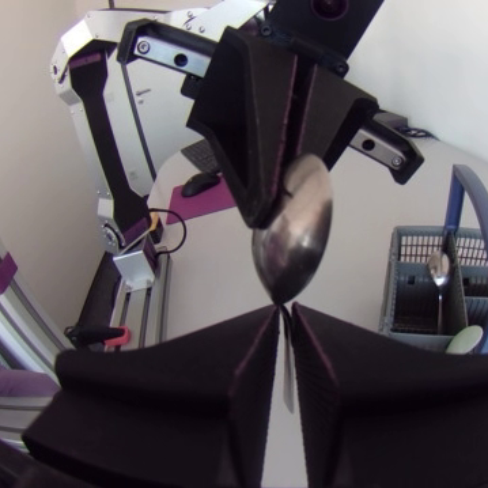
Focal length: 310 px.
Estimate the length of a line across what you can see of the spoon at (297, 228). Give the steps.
True size ≈ 3.5 cm
Edges: (264, 287), (329, 174)
Size in the image = √((329 - 264)² + (287 - 174)²) = 130 px
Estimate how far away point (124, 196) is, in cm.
42.6
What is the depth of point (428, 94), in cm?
95.0
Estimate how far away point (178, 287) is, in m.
0.52
